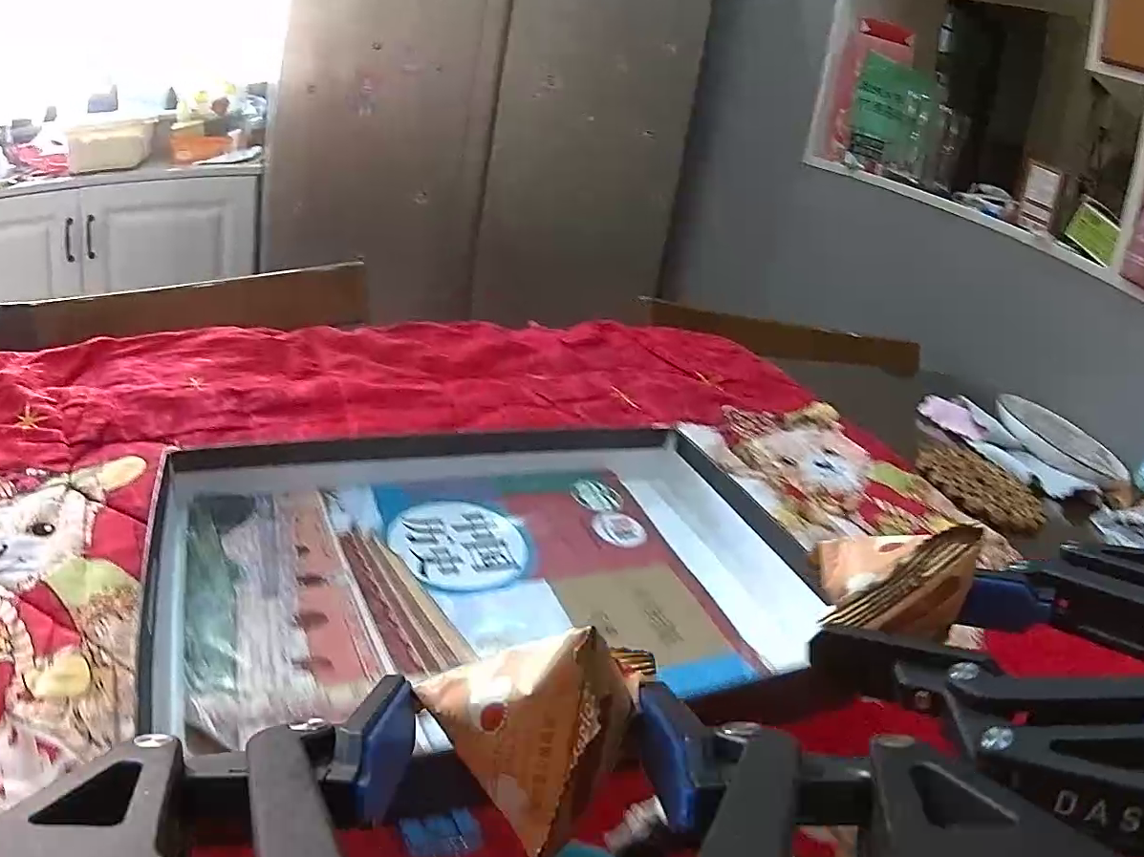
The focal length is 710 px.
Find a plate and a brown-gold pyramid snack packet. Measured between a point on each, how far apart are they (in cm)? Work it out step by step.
Plate: pixel (1057, 442), depth ≈ 71.6 cm
Brown-gold pyramid snack packet: pixel (532, 737), depth ≈ 13.0 cm
Offset in the image plane ≈ 69.1 cm
Depth offset = 71.6 − 13.0 = 58.6 cm
Distance = √(offset in the image plane² + depth offset²) = √(69.1² + 58.6²) = 90.6 cm
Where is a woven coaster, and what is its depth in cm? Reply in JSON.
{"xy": [977, 481], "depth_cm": 62.0}
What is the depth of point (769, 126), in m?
1.304
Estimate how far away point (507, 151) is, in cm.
135.1
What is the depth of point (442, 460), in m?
0.418
